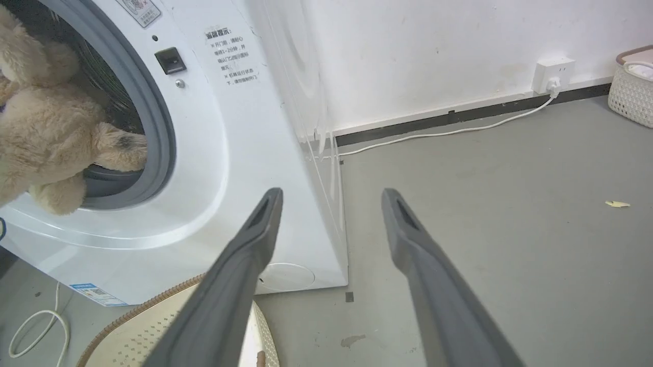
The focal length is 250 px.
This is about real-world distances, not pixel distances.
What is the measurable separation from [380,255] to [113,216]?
51.0cm

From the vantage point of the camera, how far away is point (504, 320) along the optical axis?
415 mm

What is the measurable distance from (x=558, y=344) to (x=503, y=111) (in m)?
0.68

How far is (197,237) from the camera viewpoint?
389 mm

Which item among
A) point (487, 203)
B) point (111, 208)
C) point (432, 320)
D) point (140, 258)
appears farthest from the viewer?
point (487, 203)

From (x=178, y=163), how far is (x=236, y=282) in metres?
0.31

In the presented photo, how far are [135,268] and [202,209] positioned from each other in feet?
0.76

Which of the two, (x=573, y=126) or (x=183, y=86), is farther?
(x=573, y=126)

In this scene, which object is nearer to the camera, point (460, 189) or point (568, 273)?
point (568, 273)

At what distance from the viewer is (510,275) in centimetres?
46.7

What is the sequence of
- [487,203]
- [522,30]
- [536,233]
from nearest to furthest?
[536,233] < [487,203] < [522,30]

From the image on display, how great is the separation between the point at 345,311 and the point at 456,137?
629mm

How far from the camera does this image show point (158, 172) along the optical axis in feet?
1.08

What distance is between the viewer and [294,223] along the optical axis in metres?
0.36

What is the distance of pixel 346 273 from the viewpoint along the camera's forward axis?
490mm

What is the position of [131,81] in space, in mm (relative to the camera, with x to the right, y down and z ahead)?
(-195, -100, 247)

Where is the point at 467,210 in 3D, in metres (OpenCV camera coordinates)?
(0.344, 0.071, 0.594)

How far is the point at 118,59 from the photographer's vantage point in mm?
234

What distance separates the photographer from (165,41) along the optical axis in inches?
8.93

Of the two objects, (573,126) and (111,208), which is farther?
(573,126)

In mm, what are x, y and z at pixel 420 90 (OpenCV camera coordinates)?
(300, -281, 771)

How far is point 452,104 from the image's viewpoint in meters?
0.80

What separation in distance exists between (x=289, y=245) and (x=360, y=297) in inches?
8.43
